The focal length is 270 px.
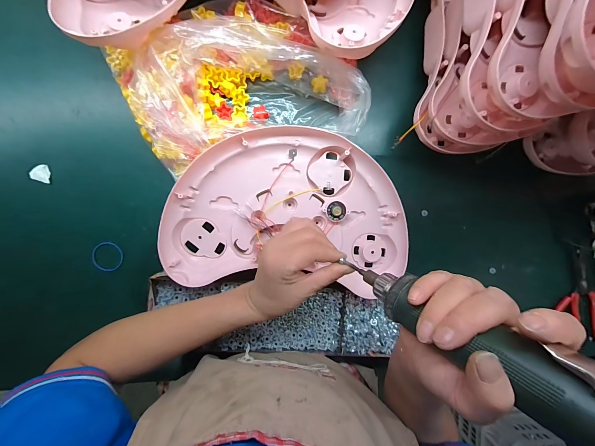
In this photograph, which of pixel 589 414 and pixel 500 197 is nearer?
pixel 589 414

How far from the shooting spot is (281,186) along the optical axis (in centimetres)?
39.6

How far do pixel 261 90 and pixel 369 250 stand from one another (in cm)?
30.4

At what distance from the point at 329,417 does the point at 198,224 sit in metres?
0.284

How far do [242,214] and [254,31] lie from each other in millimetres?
245

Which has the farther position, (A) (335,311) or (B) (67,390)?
(A) (335,311)

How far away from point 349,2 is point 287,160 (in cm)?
24.1

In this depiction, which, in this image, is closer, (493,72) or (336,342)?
(493,72)

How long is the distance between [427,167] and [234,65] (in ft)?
1.257

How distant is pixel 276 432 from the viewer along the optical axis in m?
0.214

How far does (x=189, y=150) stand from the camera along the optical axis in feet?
1.261

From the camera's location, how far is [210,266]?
0.390 m

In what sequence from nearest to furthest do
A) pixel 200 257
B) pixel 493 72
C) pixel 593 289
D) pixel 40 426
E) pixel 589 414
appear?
pixel 589 414 < pixel 40 426 < pixel 493 72 < pixel 200 257 < pixel 593 289

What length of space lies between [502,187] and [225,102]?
0.524 m

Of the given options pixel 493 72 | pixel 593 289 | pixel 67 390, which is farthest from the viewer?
pixel 593 289

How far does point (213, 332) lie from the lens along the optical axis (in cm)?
30.2

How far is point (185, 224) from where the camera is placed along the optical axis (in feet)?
1.261

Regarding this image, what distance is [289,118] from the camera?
1.421 feet

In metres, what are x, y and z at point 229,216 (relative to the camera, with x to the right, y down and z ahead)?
(-0.099, -0.009, 0.393)

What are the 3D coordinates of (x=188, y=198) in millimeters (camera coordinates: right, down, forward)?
(-154, -35, 381)

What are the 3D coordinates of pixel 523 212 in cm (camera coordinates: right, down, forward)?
(41.5, -1.9, 49.3)

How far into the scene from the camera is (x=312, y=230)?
295 mm

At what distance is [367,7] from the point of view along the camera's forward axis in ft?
1.274
